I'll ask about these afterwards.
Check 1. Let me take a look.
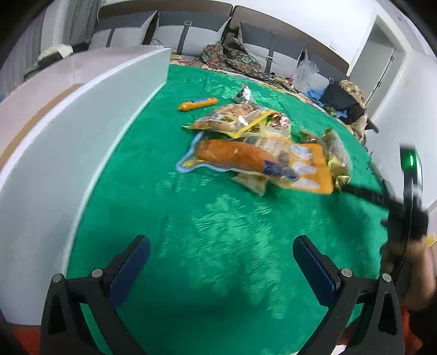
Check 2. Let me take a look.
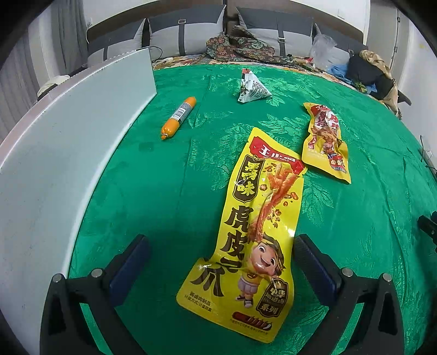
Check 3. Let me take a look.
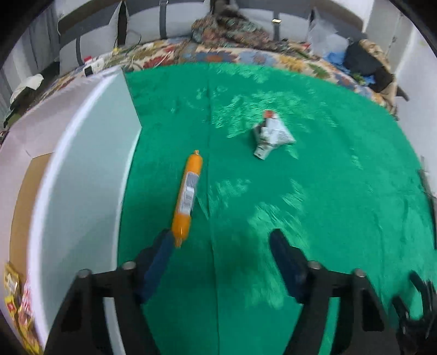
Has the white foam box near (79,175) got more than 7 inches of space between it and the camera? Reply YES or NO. NO
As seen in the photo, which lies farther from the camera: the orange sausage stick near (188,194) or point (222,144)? point (222,144)
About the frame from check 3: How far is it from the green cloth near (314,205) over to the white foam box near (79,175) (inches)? approx. 9.0 inches
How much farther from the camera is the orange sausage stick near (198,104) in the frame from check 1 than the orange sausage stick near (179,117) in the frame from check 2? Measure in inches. 3.8 inches
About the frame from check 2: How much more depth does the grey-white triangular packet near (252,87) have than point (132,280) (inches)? approx. 5.5 inches
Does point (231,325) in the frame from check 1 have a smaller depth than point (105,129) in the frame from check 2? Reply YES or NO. YES
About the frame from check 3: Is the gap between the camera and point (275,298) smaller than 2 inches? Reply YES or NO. NO
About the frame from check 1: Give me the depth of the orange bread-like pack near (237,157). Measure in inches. approx. 7.3 inches
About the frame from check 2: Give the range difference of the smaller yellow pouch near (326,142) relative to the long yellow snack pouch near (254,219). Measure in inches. approx. 1.7 inches
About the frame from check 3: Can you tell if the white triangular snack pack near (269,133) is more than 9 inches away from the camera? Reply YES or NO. NO
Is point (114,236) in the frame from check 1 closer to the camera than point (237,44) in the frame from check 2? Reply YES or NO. YES
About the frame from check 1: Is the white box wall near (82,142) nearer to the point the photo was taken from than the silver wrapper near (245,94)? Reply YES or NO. YES
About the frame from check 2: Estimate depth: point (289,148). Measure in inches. approx. 6.7 inches
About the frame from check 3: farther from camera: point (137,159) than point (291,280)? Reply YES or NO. YES
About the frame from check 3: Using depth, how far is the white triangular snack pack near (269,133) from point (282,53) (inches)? approx. 30.5 inches
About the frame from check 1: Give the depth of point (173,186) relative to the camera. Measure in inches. approx. 7.0 inches
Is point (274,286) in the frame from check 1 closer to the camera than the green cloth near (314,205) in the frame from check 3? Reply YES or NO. YES
